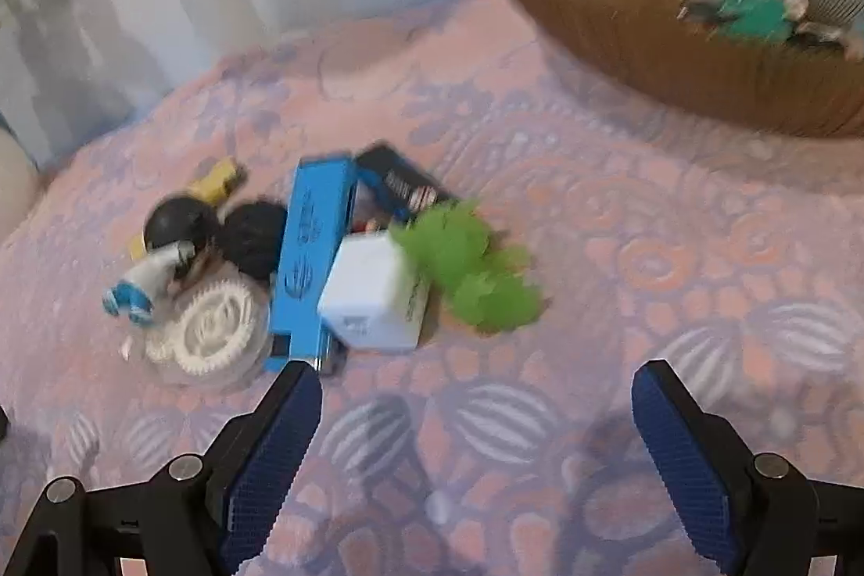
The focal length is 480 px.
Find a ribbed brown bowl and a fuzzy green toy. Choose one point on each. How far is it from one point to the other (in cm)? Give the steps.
Ribbed brown bowl: at (742, 77), depth: about 12.0 cm
Fuzzy green toy: at (467, 263), depth: about 14.2 cm
Difference across the image: about 9.8 cm
Depth difference = 14.2 - 12.0 = 2.2 cm
Straight-line distance = sqrt(difference across the image^2 + depth difference^2) = sqrt(9.8^2 + 2.2^2) = 10.0 cm
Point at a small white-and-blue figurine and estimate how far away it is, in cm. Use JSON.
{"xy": [144, 284], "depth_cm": 16.3}
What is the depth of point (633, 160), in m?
0.184
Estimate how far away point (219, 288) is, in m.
0.174
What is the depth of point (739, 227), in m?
0.151
